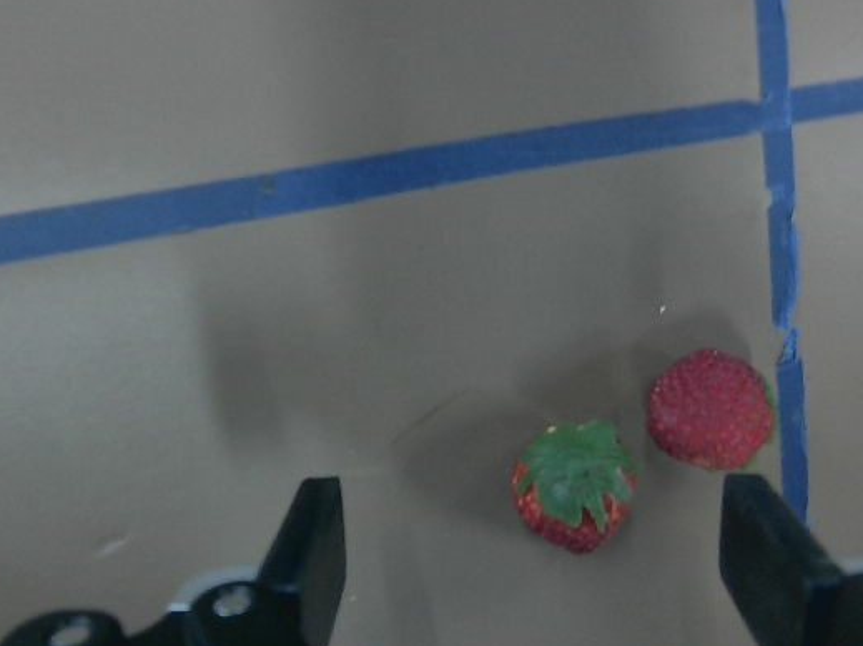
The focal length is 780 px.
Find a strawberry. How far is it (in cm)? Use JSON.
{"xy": [572, 480], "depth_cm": 18.4}
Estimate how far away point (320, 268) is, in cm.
18.4
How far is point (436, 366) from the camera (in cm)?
19.7
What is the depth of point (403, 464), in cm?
19.9
